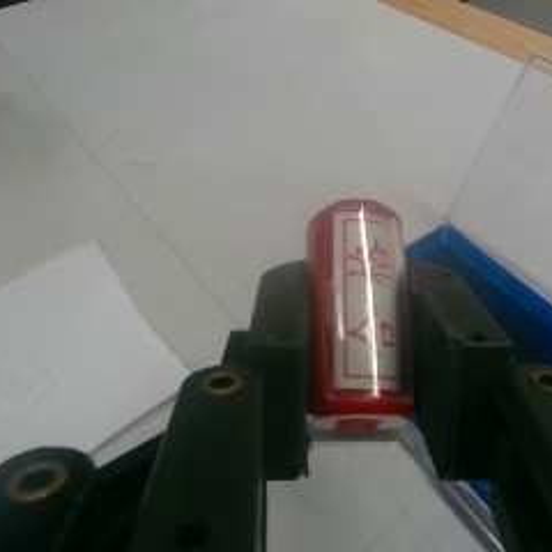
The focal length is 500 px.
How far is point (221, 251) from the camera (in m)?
0.259
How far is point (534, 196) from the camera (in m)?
0.280
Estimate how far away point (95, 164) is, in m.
0.311
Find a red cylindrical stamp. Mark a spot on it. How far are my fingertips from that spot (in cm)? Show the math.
Where the fingertips would meet: at (351, 304), depth ≈ 11.2 cm
Red cylindrical stamp: at (355, 242), depth ≈ 9.8 cm
Ahead = object depth - fingertip depth = 9.8 - 11.2 = -1.4 cm
Right of the fingertips ≈ 0.0 cm
Down from the fingertips ≈ -1.3 cm
Total distance = sqrt(ahead^2 + right^2 + down^2) = sqrt((-1.4)^2 + 0.0^2 + (-1.3)^2) = 1.9 cm
